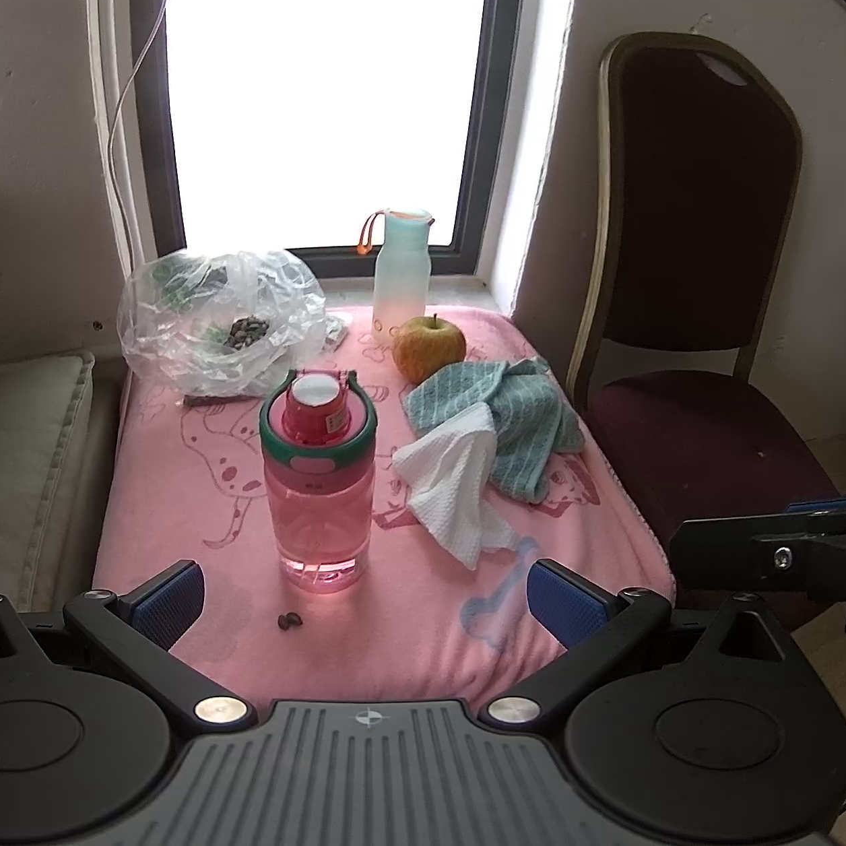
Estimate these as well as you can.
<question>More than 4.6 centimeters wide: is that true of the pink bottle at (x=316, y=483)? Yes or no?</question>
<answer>yes</answer>
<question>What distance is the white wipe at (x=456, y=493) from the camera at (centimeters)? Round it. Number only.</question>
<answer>39</answer>
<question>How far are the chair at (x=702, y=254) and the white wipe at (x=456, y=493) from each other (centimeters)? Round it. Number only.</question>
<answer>51</answer>
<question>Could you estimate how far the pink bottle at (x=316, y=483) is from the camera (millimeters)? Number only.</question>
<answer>277</answer>
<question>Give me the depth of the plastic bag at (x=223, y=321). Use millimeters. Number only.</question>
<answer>472</answer>
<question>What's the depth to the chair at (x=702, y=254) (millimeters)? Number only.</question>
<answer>546</answer>
